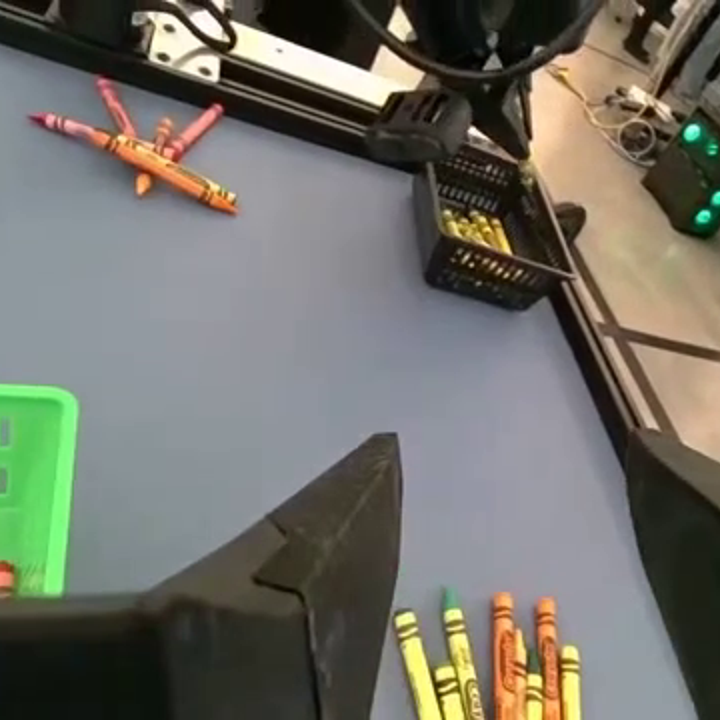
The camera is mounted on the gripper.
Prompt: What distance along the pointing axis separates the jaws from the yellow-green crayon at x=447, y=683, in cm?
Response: I'd say 10.9 centimetres.

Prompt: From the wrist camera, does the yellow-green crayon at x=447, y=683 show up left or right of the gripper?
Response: Easy: left.

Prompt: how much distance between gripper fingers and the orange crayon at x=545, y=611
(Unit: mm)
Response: roughly 235 millimetres

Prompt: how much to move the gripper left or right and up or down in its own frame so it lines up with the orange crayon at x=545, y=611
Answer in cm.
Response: Move 3.5 centimetres right and 17.2 centimetres down.

